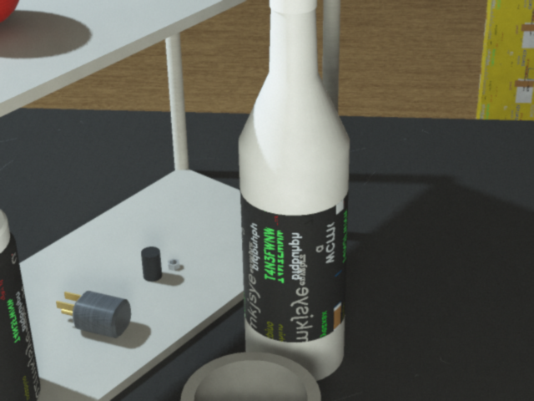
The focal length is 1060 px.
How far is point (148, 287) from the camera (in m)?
0.884
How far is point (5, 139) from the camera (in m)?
1.123
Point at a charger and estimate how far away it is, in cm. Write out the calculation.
Location: (98, 312)
Edge pixels: (56, 304), (129, 320)
Span in the image = √((129 - 56)² + (320 - 304)²) = 75 px
True span ≈ 5.9 cm
Distance = focal length × true span / span in the image = 1060 × 5.9 / 75 = 83.4 cm
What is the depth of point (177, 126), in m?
1.021
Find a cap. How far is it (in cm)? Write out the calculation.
Location: (151, 264)
Edge pixels: (150, 246), (153, 280)
Span in the image = √((153 - 150)² + (280 - 246)²) = 34 px
True span ≈ 2.9 cm
Distance = focal length × true span / span in the image = 1060 × 2.9 / 34 = 90.4 cm
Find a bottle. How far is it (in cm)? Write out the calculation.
Location: (294, 203)
Edge pixels: (240, 190), (348, 190)
Span in the image = 348 - 240 = 108 px
True span ≈ 7.4 cm
Distance = focal length × true span / span in the image = 1060 × 7.4 / 108 = 72.6 cm
